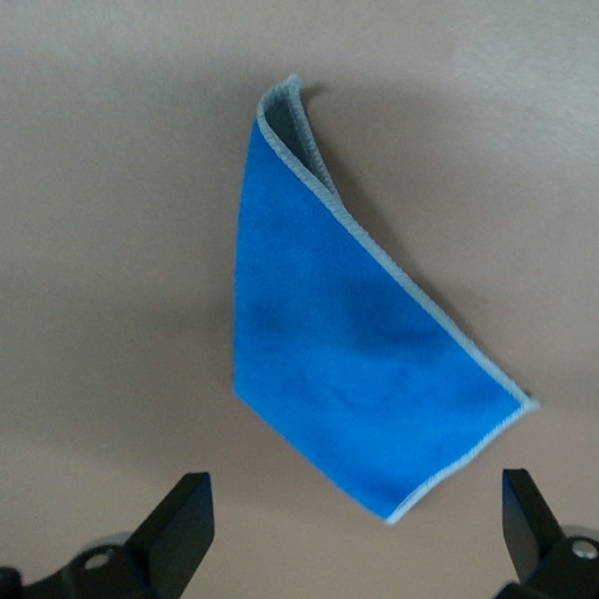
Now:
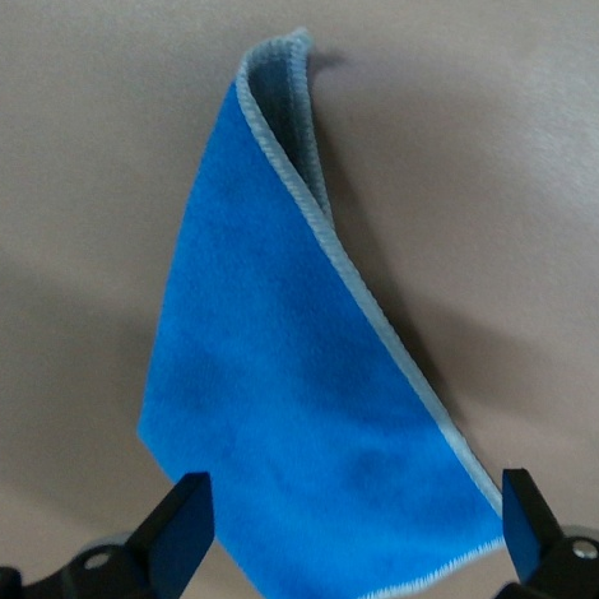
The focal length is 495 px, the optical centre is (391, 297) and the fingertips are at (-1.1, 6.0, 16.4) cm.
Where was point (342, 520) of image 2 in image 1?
[396, 423]
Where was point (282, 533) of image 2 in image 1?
[355, 444]
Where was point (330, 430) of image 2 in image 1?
[372, 353]
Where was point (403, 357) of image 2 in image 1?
[414, 289]
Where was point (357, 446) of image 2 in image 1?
[394, 360]
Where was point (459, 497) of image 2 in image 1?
[478, 385]
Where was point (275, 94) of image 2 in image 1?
[284, 122]
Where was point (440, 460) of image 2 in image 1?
[457, 359]
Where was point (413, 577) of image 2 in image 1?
[459, 456]
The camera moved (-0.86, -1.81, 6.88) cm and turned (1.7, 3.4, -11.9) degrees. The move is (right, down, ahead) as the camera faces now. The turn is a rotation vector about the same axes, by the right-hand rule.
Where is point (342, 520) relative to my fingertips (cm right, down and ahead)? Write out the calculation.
Same point in image 1: (396, 423)
Lens distortion: small
Without the rotation = (396, 423) rotated by (-1.7, -3.4, 11.9) degrees = (339, 434)
Parallax in y = 434 − 520 = -86 px
Pixels from centre = 434 − 297 = 137 px
Depth = (focal length × move down − pixels from centre × move ahead) / parallax = (495 × (-1.81) − 137 × 6.88) / (-86) = (-895.95 − 942.56) / (-86) = -1838.51 / (-86) = 21.4 cm
Right of the camera = (x − centre x) × depth / focal length = (342 − 391) × 21.4 / 495 = -2.1 cm
Down from the camera = (y − centre y) × depth / focal length = (520 − 297) × 21.4 / 495 = 9.6 cm
Offset = (right, down, depth) − fingertips = (-2.1, 9.6, 21.4) − (-1.1, 6.0, 16.4) = (-1.0, 3.6, 5.0) cm
Between the fingers? no
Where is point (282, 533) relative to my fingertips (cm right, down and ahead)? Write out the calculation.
Same point in image 1: (355, 444)
Lens distortion: small
Without the rotation = (355, 444) rotated by (-1.7, -3.4, 11.9) degrees = (293, 447)
Parallax in y = 447 − 533 = -86 px
Pixels from centre = 447 − 297 = 150 px
Depth = (focal length × move down − pixels from centre × move ahead) / parallax = (495 × (-1.81) − 150 × 6.88) / (-86) = (-895.95 − 1032) / (-86) = -1927.95 / (-86) = 22.4 cm
Right of the camera = (x − centre x) × depth / focal length = (282 − 391) × 22.4 / 495 = -4.9 cm
Down from the camera = (y − centre y) × depth / focal length = (533 − 297) × 22.4 / 495 = 10.7 cm
Offset = (right, down, depth) − fingertips = (-4.9, 10.7, 22.4) − (-1.1, 6.0, 16.4) = (-3.8, 4.7, 6.0) cm
Between the fingers? no
